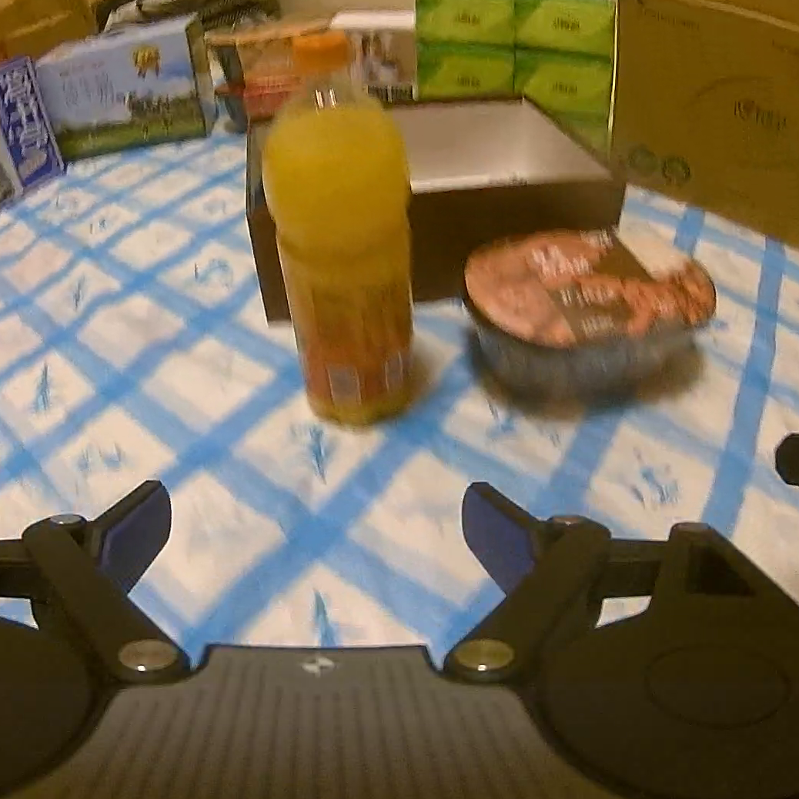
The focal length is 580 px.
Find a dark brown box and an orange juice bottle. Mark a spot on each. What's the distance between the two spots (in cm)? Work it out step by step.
Dark brown box: at (492, 146), depth ≈ 67.3 cm
Orange juice bottle: at (333, 153), depth ≈ 30.1 cm
Offset across the image ≈ 26.1 cm
Depth offset = 67.3 - 30.1 = 37.2 cm
Distance = √(offset across the image² + depth offset²) = √(26.1² + 37.2²) = 45.4 cm
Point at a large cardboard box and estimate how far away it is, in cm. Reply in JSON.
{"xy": [38, 8], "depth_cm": 118.5}
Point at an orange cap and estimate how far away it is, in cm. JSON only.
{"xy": [316, 53], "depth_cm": 27.4}
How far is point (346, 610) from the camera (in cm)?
32.0
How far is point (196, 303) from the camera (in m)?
0.56
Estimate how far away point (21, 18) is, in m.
1.16
